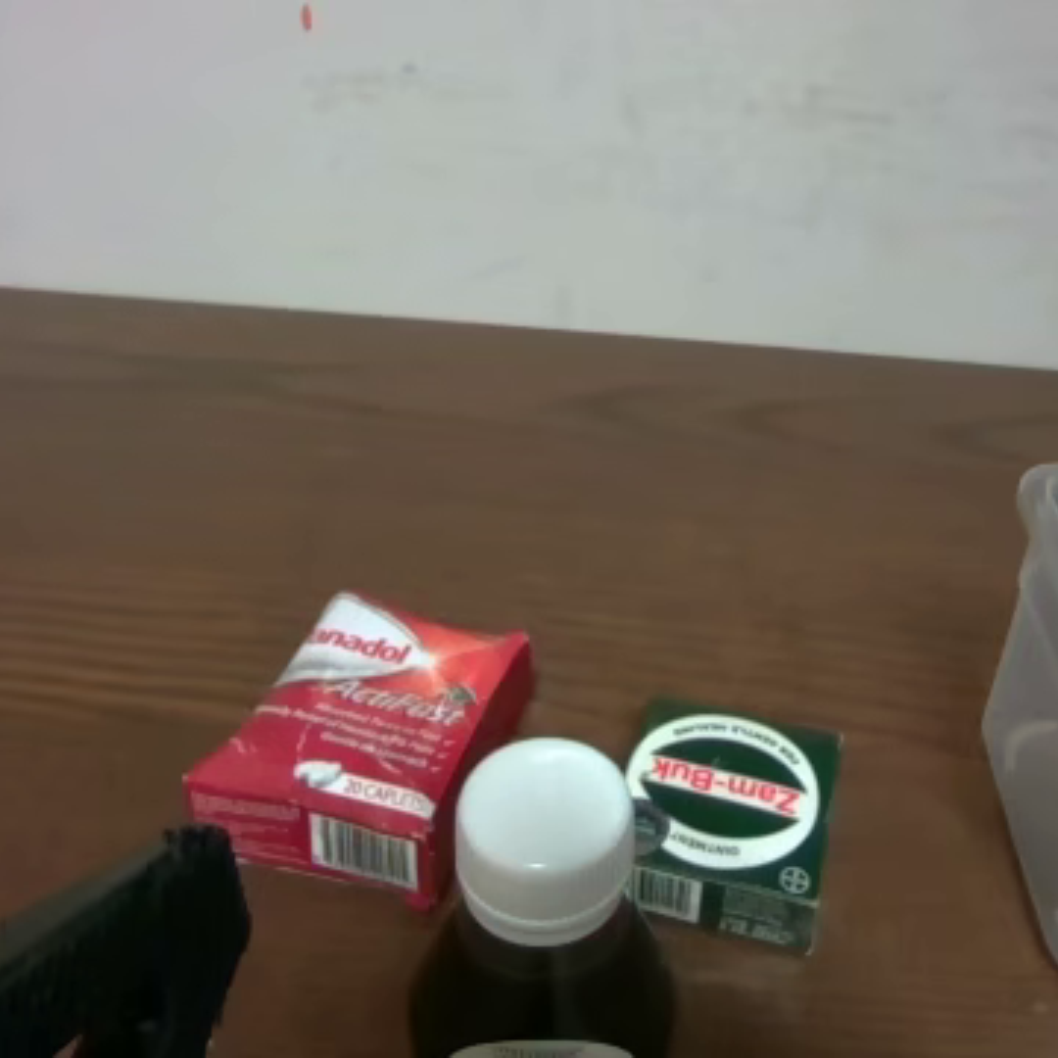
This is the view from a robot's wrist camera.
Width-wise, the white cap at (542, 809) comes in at 2.9 cm.
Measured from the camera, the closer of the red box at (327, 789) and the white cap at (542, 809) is the white cap.
